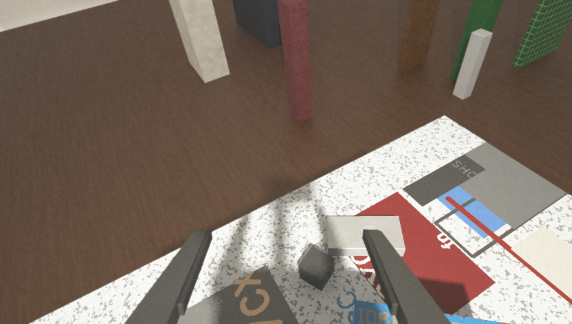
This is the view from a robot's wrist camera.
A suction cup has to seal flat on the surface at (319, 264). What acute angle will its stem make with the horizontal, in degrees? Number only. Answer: 90
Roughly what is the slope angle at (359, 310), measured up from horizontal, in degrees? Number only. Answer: 0
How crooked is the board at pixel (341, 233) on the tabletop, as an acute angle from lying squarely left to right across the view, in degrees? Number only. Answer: 4
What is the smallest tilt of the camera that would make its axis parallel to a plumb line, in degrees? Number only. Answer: 45
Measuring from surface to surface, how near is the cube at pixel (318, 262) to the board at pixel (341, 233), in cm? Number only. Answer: 1
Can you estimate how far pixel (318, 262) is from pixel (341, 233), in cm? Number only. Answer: 4
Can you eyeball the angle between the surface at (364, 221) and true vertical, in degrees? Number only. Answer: 89
